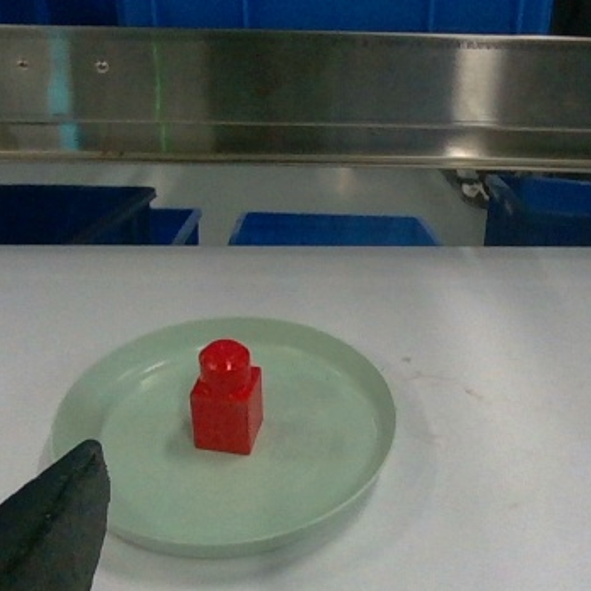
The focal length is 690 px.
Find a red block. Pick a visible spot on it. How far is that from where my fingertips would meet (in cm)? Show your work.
Where the fingertips would meet: pixel (390, 465), depth ≈ 10.1 cm
Red block: pixel (226, 393), depth ≈ 34.5 cm
Forward = object depth - fingertip depth = 34.5 - 10.1 = 24.4 cm
Right of the fingertips ≈ -6.1 cm
Down from the fingertips ≈ 1.9 cm
Distance = √(forward² + right² + down²) = √(24.4² + (-6.1)² + 1.9²) = 25.2 cm
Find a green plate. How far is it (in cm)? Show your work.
Position in the image: (185, 501)
Opposite edges: (51, 437), (393, 437)
Size in pixels = 393 - 51 = 342 px
Physical size ≈ 17.7 cm
Distance = focal length · physical size / size in pixels = 690 · 17.7 / 342 = 35.7 cm
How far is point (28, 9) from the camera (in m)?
0.529
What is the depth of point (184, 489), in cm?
33.9
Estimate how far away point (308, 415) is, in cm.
39.0
